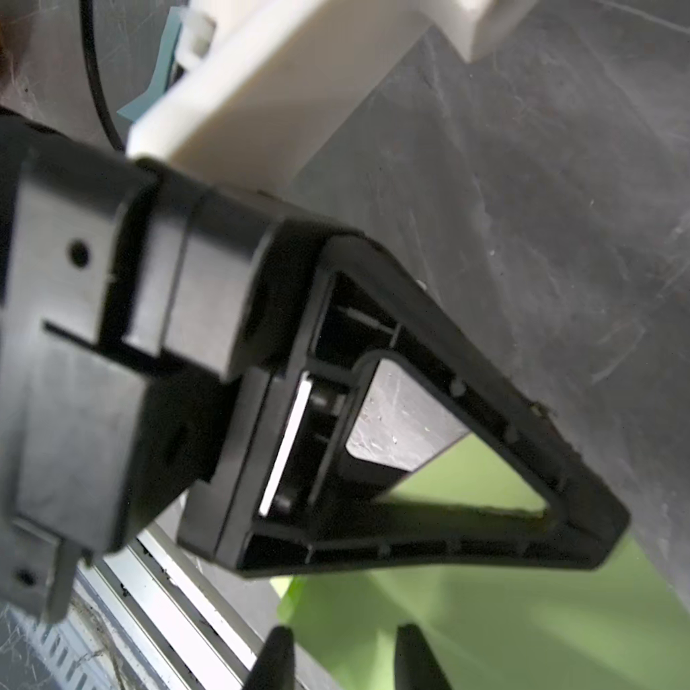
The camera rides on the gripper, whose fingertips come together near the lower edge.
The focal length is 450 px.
the green page at (563, 651) forward offset from the gripper tips along the approach axis	0.8 centimetres.
the green page at (563, 651) lateral displacement from the jaws	5.4 centimetres to the right.
